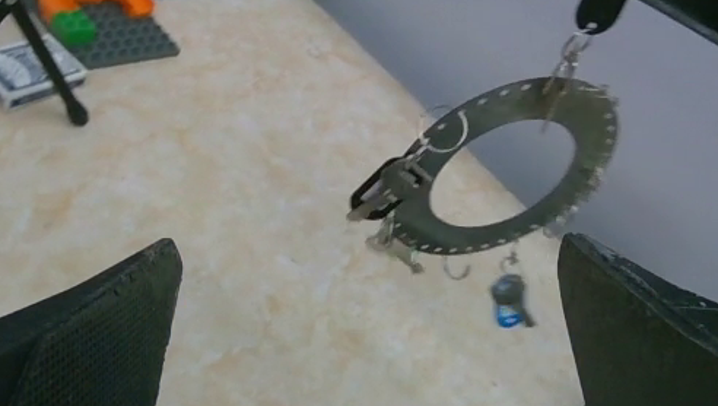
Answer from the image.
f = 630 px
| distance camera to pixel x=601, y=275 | 12.2 cm |
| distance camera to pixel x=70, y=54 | 66.6 cm |
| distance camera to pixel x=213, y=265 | 58.4 cm |
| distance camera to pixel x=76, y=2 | 70.7 cm |
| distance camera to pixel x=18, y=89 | 58.5 cm |
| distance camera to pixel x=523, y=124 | 89.6 cm |
